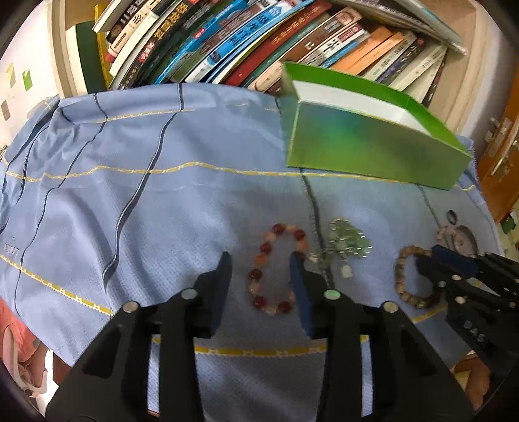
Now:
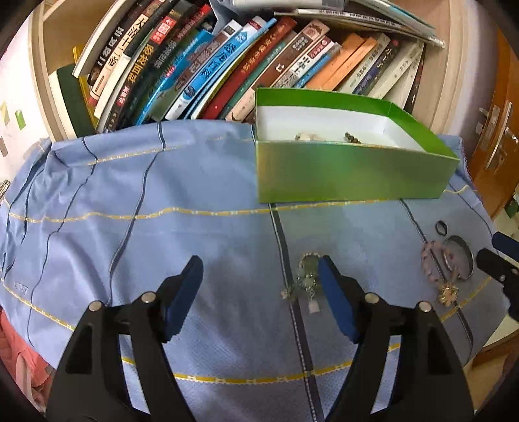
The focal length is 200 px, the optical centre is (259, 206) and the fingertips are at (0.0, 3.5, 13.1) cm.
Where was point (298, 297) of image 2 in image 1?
[330, 260]
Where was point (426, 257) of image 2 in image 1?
[439, 240]
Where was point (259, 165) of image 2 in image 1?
[296, 124]
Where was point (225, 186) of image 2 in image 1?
[250, 148]
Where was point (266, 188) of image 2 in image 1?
[297, 151]
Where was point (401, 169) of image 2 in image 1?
[421, 155]
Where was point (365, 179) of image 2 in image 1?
[389, 158]
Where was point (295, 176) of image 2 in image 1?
[329, 142]
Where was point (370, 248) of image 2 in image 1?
[393, 222]
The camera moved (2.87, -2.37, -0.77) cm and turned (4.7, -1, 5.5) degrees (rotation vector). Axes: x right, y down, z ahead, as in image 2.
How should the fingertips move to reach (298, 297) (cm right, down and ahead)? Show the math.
In image 1: (330, 260)
Lens distortion: small
With the camera's turn undone = (330, 260) rotated by (-4.7, 1, -5.5) degrees = (342, 271)
Disparity in x = 342 − 298 = 44 px
Pixels from centre = 342 − 259 = 83 px
Depth = (focal length × move right − pixels from centre × move ahead) ÷ disparity = (200 × 2.87 − 83 × (-0.77)) ÷ 44 = (574 − (-63.91)) ÷ 44 = 637.91 ÷ 44 = 14.5 cm
Right of the camera ≈ 3.1 cm
Down from the camera ≈ 7.2 cm
Offset = (right, down, depth) − fingertips = (3.1, 7.2, 14.5) − (0.0, 3.5, 13.1) = (3.1, 3.7, 1.4) cm
Would the fingertips close on that exact spot? no
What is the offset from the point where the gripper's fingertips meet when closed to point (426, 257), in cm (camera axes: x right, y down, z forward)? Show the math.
In image 1: (439, 240)
Lens distortion: too large to triangulate
Depth by eye ≈ 15.3 cm
Right of the camera ≈ 17.8 cm
Down from the camera ≈ 5.5 cm
Offset = (right, down, depth) − fingertips = (17.8, 5.5, 15.3) − (0.0, 3.5, 13.1) = (17.8, 2.0, 2.2) cm
Would the fingertips close on that exact spot? no
